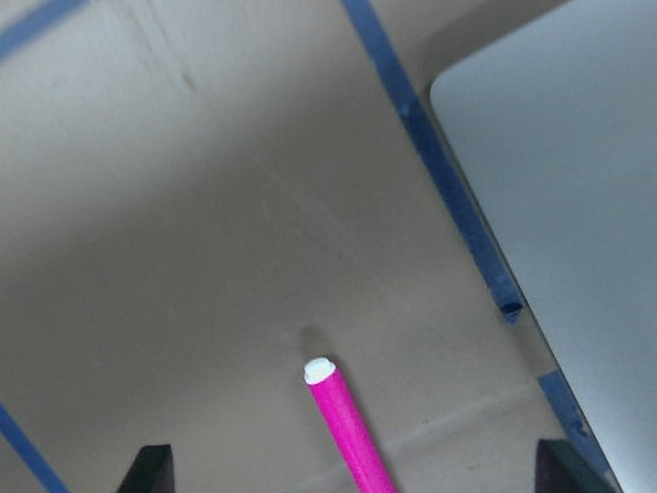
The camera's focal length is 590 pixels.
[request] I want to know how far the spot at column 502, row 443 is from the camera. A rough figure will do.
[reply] 28 centimetres
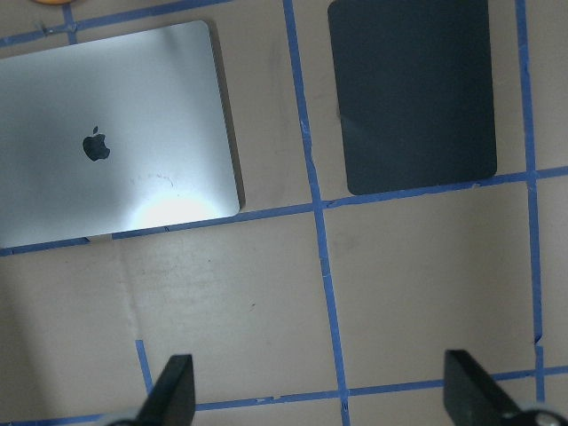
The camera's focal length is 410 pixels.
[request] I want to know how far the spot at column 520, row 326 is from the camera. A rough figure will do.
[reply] 49 centimetres
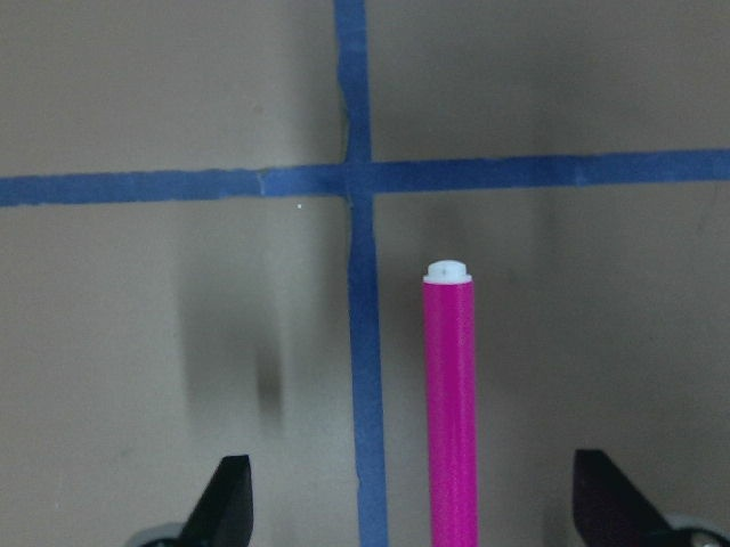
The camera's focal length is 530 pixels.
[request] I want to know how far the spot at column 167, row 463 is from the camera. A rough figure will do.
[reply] 18 centimetres
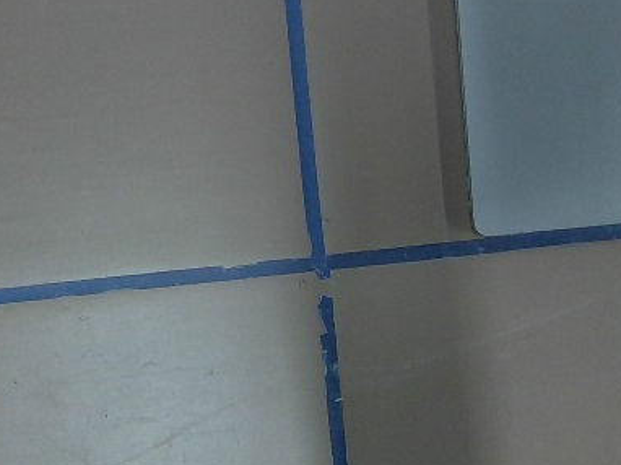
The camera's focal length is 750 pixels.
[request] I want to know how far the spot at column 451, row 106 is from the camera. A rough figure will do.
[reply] 50 centimetres
